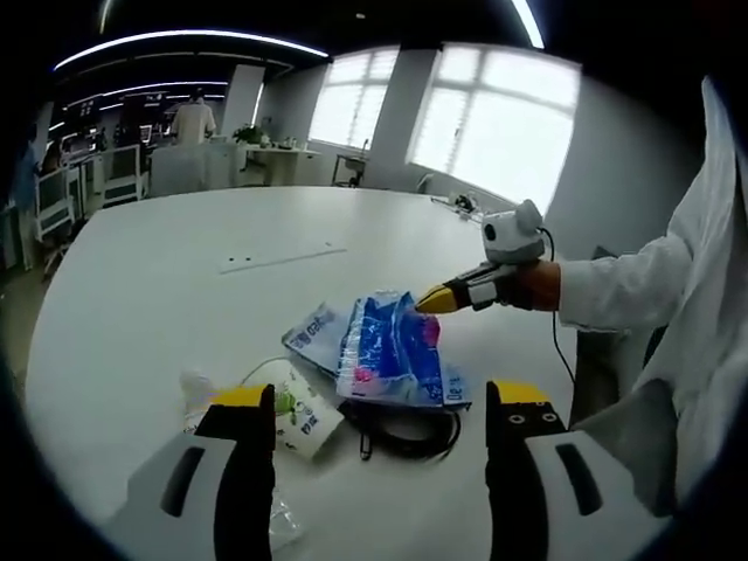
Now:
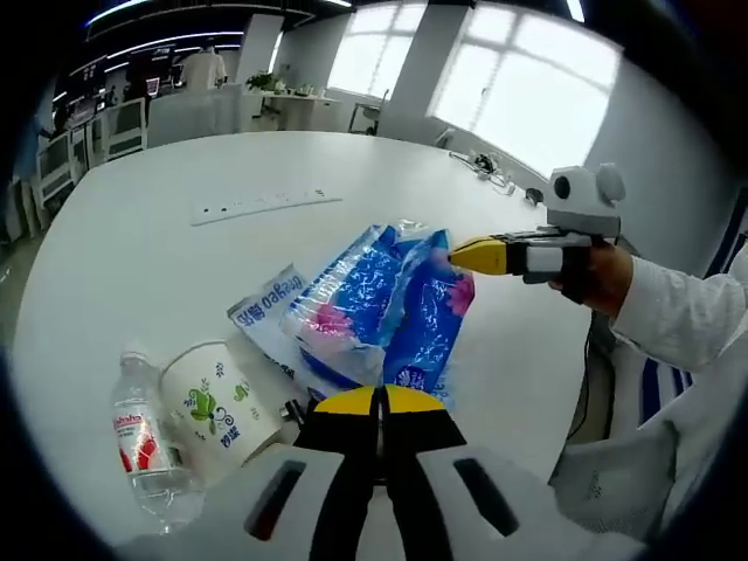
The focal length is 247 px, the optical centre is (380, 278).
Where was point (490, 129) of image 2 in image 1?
[466, 170]
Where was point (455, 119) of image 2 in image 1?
[432, 163]
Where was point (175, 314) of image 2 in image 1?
[224, 346]
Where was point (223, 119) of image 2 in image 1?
[216, 173]
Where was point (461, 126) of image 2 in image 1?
[438, 169]
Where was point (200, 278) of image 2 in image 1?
[241, 316]
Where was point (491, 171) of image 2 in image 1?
[471, 210]
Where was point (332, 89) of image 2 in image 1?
[314, 141]
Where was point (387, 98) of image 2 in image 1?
[367, 148]
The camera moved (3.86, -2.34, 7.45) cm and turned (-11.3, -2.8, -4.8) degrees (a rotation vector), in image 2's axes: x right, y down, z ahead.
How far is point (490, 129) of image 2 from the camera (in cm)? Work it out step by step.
In image 1: (466, 170)
Lens distortion: too large to triangulate
Estimated depth: about 197.0 cm
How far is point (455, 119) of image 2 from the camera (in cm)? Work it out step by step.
In image 1: (432, 163)
Lens distortion: too large to triangulate
Estimated depth: about 220.4 cm
